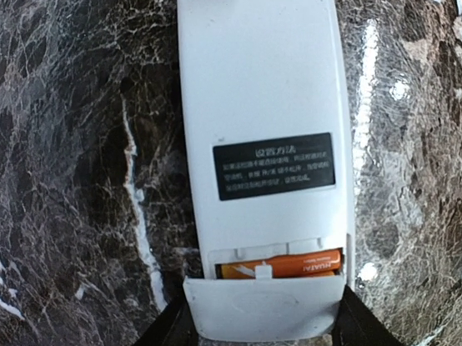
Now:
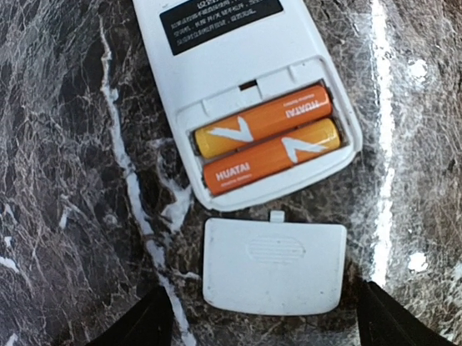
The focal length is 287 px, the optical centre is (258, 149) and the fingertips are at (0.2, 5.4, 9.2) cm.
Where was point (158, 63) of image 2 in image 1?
[201, 202]
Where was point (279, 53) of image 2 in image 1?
[316, 226]
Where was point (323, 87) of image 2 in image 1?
[339, 252]
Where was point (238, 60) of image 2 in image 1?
[280, 222]
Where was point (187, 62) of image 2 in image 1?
[231, 212]
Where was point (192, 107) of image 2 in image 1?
[226, 251]
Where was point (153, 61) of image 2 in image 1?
[196, 197]
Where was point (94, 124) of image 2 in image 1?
[116, 219]
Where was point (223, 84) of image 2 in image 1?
[259, 241]
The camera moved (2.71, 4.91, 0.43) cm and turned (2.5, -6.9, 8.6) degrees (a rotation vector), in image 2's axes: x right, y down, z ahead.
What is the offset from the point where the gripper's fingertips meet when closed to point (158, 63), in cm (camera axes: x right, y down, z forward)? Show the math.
Match in image 1: (201, 202)
Lens distortion: noticeable, but triangulation still works here
Without the rotation = (201, 202) rotated by (-2.5, 6.9, -8.6) degrees = (245, 219)
Parallax in y = 219 - 63 = 156 px
Pixels from centre = 219 - 149 = 70 px
Depth = (focal length × move down - pixels from centre × move ahead) / parallax = (287 × 4.91 - 70 × 0.43) / 156 = (1409.17 - 30.1) / 156 = 1379.07 / 156 = 8.8 cm
Right of the camera ≈ -3.4 cm
Down from the camera ≈ -2.9 cm
Offset = (right, down, depth) - fingertips = (-3.4, -2.9, 8.8) - (0.2, 5.4, 9.2) = (-3.6, -8.3, -0.4) cm
Would the fingertips close on that exact spot? no
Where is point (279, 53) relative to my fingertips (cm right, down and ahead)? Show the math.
Match in image 1: (316, 226)
Lens distortion: small
Without the rotation = (316, 226) rotated by (-2.5, 6.9, -8.6) degrees = (366, 230)
Parallax in y = 230 - 53 = 177 px
Pixels from centre = 230 - 149 = 81 px
Depth = (focal length × move down - pixels from centre × move ahead) / parallax = (287 × 4.91 - 81 × 0.43) / 177 = (1409.17 - 34.83) / 177 = 1374.34 / 177 = 7.8 cm
Right of the camera = (x - centre x) × depth / focal length = (279 - 258) × 7.8 / 287 = 0.6 cm
Down from the camera = (y - centre y) × depth / focal length = (53 - 149) × 7.8 / 287 = -2.6 cm
Offset = (right, down, depth) - fingertips = (0.6, -2.6, 7.8) - (0.2, 5.4, 9.2) = (0.4, -8.0, -1.4) cm
Would the fingertips close on that exact spot? no
